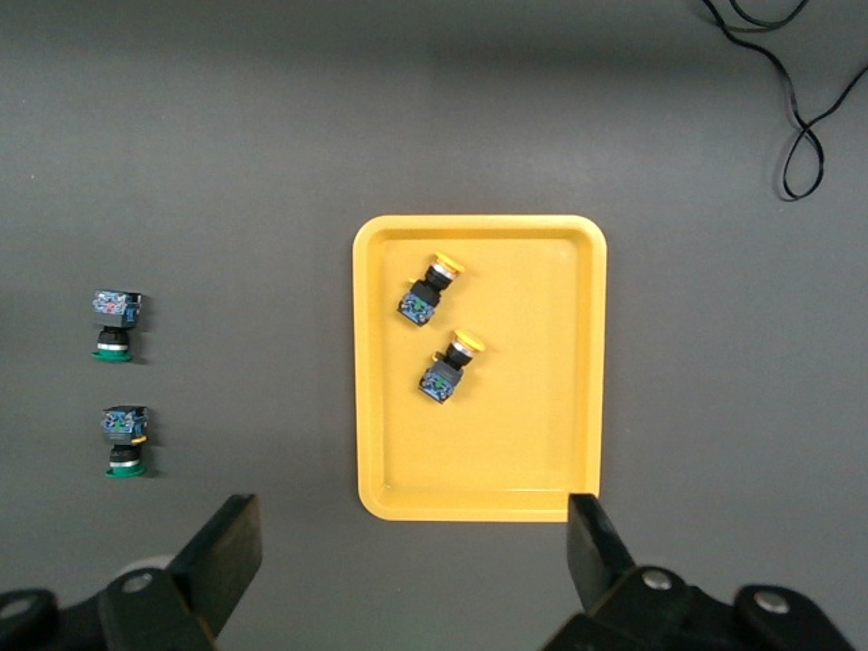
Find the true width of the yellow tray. 26.7 cm
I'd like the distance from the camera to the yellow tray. 60.2 cm
